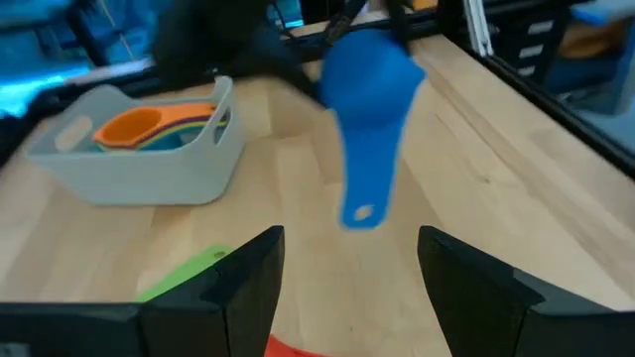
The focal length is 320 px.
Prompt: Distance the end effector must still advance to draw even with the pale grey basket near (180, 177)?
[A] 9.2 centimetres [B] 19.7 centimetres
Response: [B] 19.7 centimetres

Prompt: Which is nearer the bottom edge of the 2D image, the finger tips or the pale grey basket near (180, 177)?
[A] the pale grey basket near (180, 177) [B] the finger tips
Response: [B] the finger tips

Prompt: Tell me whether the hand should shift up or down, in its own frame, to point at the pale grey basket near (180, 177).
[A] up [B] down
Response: [B] down

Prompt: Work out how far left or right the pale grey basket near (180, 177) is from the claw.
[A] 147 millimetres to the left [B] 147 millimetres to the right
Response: [A] 147 millimetres to the left

